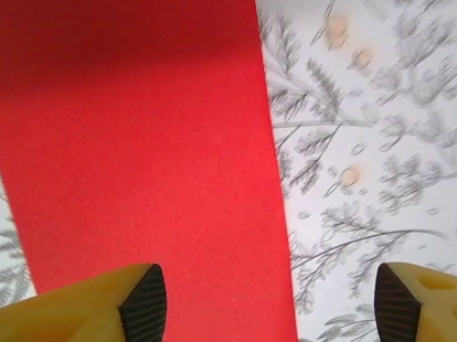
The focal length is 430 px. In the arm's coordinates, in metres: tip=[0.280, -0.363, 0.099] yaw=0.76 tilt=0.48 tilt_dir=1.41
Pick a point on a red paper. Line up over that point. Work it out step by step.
Red paper: pixel (105, 11)
Going straight down, the gripper lands at: (186, 180)
Offset right in the image ≈ -0.026 m
Offset up in the image ≈ 0.064 m
Image right, in the arm's axes = (cos(yaw), sin(yaw)) = (cos(0.76), sin(0.76)) = (0.725, 0.689)
Image up, in the arm's axes = (-sin(yaw), cos(yaw)) = (-0.689, 0.725)
Move = offset right * image right + offset up * image up = -0.026 * (0.725, 0.689) + 0.064 * (-0.689, 0.725) = (-0.063, 0.028) m
Goal = tip + move = (0.280, -0.363) + (-0.063, 0.028) = (0.217, -0.335) m
Distance to move = sqrt((-0.063)^2 + 0.028^2) = 0.069 m
Lined up before moving (within 0.02 m)? 0.069 >= 0.02, so no
